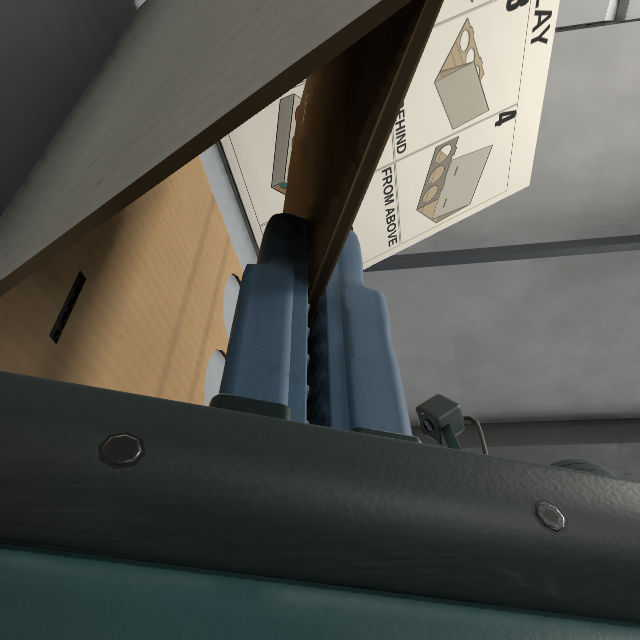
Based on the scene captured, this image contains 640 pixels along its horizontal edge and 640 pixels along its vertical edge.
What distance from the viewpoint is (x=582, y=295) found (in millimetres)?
910

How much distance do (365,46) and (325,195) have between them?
32mm

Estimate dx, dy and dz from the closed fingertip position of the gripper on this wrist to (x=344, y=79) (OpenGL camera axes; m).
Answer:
(0.010, 0.042, 0.014)

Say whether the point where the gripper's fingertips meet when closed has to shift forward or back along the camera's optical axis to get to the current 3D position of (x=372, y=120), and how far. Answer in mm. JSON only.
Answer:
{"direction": "back", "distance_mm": 61}

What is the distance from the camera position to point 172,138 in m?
0.098

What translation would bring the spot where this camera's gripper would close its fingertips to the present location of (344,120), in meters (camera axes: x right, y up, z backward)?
(0.009, 0.026, 0.029)

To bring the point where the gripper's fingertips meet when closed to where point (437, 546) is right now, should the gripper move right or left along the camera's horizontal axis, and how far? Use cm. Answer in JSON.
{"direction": "right", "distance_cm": 1.6}

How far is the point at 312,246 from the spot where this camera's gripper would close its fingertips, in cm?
2.2

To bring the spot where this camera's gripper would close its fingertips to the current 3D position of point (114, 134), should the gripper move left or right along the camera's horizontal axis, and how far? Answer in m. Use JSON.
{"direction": "left", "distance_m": 0.046}

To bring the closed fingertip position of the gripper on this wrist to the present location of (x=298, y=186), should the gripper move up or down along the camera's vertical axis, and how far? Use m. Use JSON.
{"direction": "up", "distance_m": 0.031}

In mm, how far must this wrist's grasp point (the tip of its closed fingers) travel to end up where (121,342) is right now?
125

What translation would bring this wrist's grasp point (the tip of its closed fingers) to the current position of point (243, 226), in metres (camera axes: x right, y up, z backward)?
(-0.059, 0.057, -0.296)

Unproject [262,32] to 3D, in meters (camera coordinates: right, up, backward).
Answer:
(-0.011, 0.053, -0.101)

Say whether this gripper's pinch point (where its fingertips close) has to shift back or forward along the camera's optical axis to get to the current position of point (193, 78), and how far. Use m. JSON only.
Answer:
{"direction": "back", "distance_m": 0.037}

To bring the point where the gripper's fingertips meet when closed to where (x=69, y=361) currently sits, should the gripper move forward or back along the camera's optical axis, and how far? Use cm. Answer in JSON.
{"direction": "forward", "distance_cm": 5.1}

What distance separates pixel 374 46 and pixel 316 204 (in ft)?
0.144

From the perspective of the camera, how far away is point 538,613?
57mm

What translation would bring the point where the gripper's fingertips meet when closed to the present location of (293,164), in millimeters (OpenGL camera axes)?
(-9, 55, -108)

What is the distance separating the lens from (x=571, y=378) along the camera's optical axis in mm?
1092

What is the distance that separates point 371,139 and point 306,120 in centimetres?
15.9
